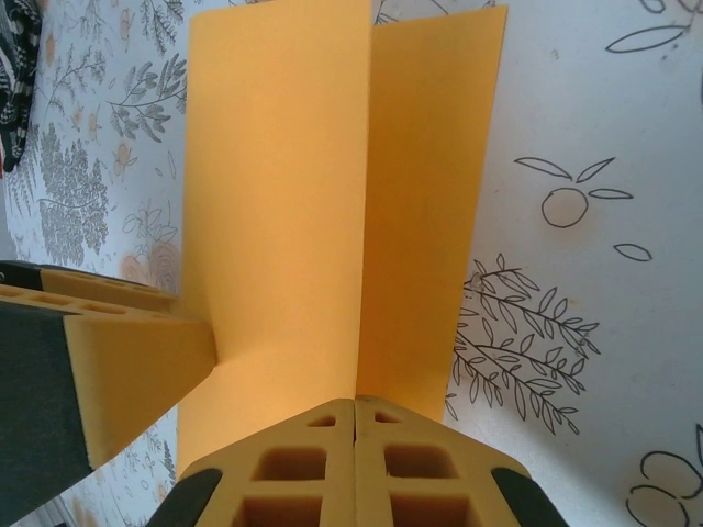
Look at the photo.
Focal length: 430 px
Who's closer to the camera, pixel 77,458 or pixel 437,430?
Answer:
pixel 437,430
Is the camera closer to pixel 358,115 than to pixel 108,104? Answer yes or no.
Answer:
yes
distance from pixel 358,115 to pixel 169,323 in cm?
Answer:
7.3
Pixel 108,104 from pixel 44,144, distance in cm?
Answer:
13.5
